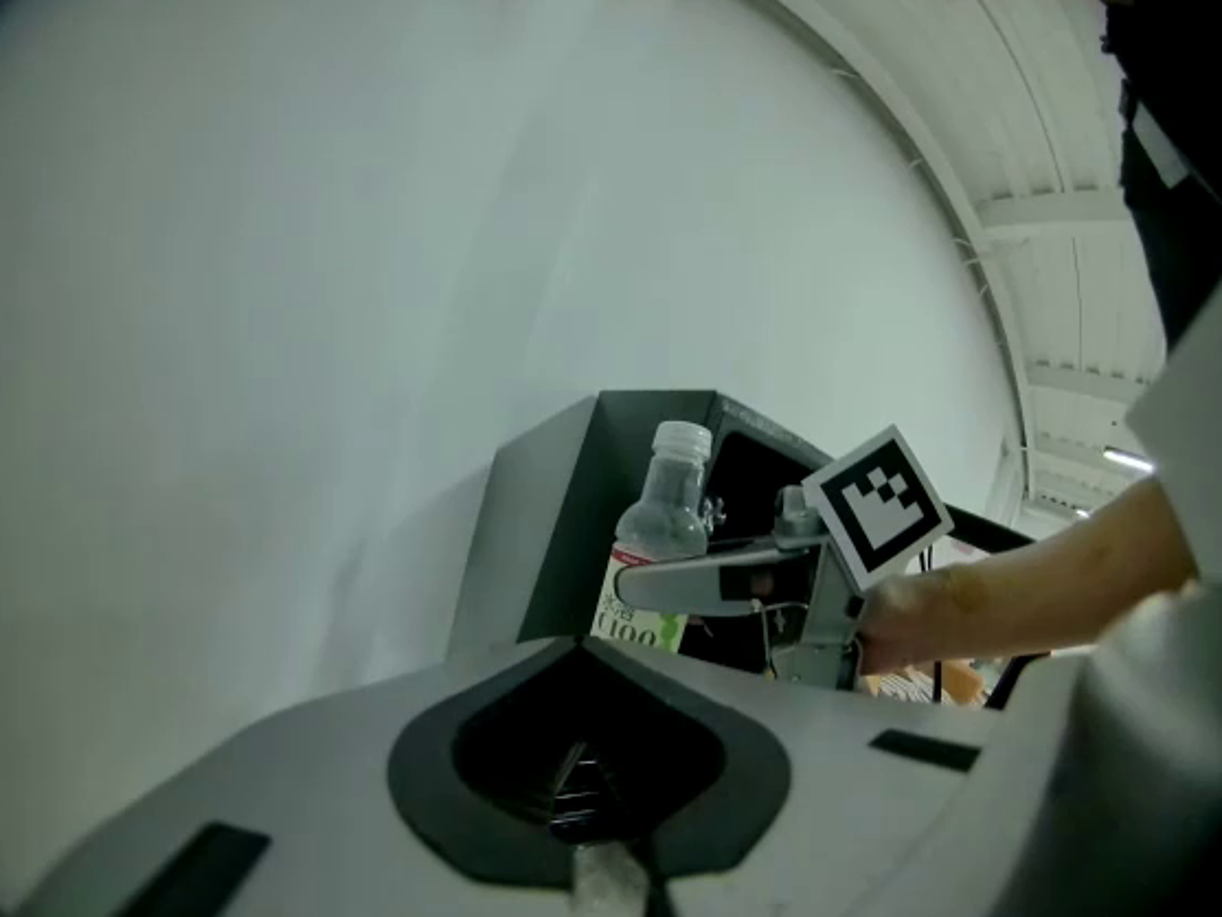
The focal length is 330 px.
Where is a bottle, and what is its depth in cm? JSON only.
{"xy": [663, 527], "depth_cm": 21.2}
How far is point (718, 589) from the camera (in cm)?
17.3
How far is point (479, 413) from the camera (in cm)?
55.1
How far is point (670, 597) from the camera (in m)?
0.184
